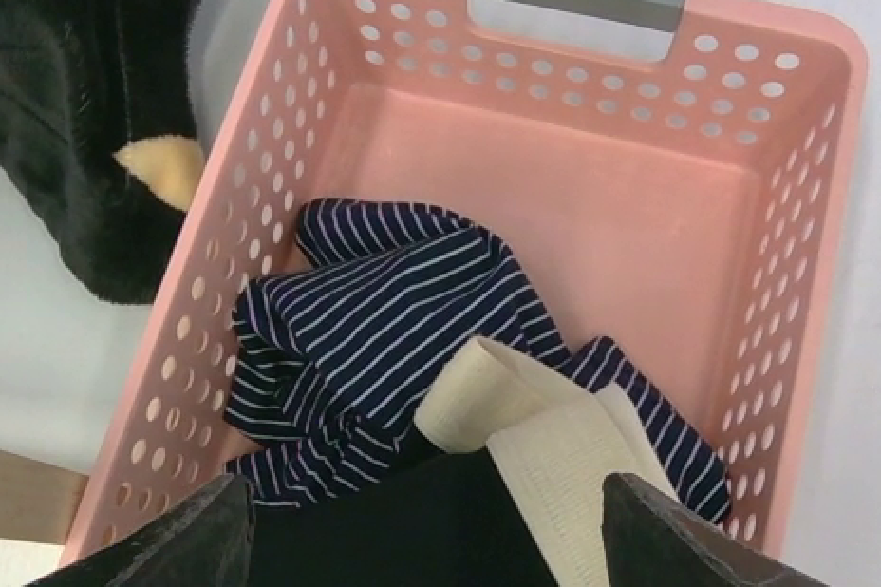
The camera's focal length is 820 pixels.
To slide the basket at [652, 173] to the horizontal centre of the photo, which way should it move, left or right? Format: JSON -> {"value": "left"}
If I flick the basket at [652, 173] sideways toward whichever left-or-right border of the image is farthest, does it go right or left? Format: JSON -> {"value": "left"}
